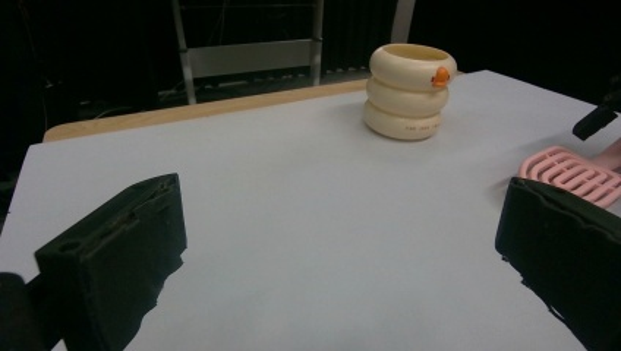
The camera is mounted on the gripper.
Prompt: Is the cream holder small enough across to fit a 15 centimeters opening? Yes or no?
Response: yes

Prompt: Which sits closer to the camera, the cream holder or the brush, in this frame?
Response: The brush is nearer the lens.

